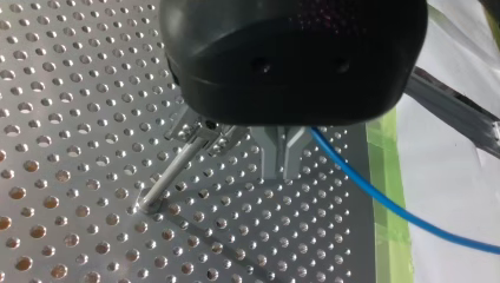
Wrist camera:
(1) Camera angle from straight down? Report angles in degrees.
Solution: 40
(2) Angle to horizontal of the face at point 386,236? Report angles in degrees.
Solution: 1
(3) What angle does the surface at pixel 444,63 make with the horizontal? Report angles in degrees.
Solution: 2
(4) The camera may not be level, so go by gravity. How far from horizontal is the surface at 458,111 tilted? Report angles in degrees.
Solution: 2
